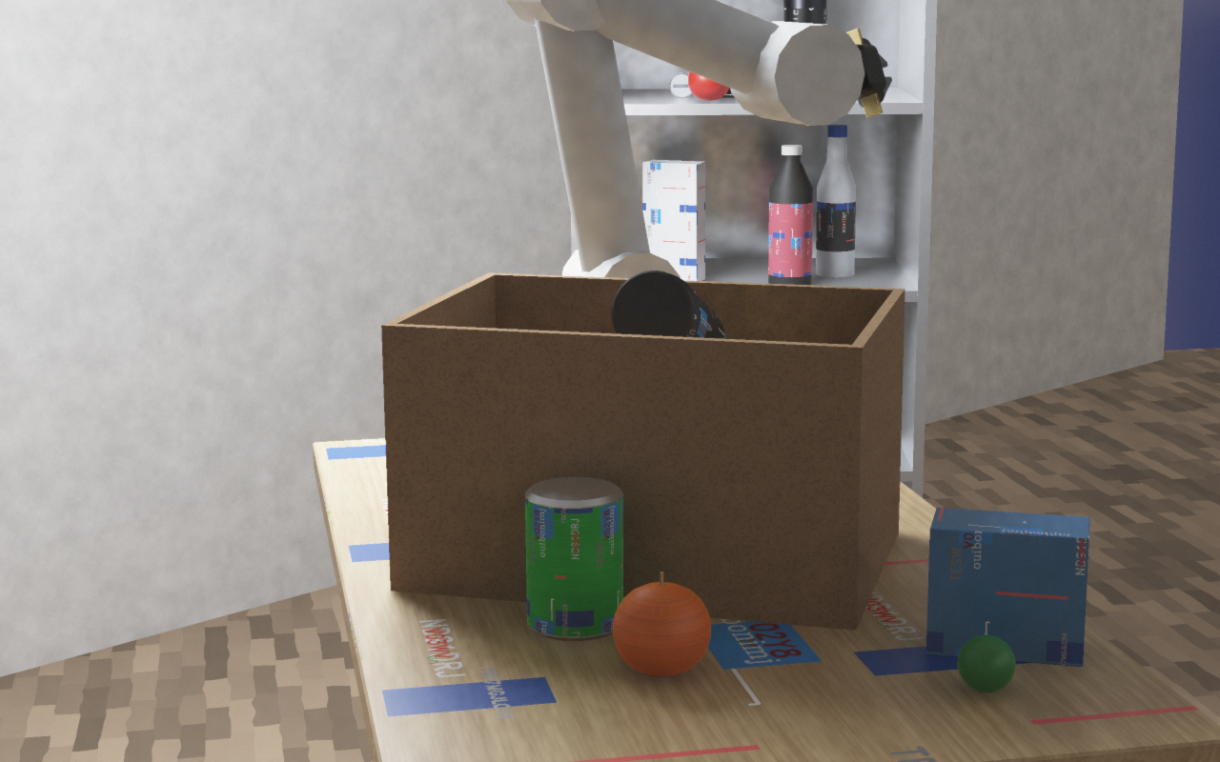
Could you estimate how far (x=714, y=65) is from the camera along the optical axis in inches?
72.30

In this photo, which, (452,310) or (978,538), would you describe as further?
(452,310)

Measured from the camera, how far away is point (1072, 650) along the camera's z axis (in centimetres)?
138.8

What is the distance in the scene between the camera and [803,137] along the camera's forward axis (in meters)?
3.12

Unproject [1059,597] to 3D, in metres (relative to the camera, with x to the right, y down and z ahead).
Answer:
(0.322, 0.156, 1.382)

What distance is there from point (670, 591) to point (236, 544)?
9.048ft

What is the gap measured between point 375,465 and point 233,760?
1.50 meters

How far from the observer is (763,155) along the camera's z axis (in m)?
3.13

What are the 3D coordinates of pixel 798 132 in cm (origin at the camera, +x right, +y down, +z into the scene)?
(30.5, -40.2, 311.9)

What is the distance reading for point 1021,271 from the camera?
5.77m

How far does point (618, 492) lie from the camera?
1450 millimetres

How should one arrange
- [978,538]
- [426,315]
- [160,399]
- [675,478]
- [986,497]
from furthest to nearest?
[986,497], [160,399], [426,315], [675,478], [978,538]

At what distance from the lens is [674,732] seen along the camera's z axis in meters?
1.28

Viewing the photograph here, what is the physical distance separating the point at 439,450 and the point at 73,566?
2.41 meters

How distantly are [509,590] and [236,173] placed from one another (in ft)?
8.13

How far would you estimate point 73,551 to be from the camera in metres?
3.73

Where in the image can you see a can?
(574,557)

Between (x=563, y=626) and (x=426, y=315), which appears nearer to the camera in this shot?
(x=563, y=626)
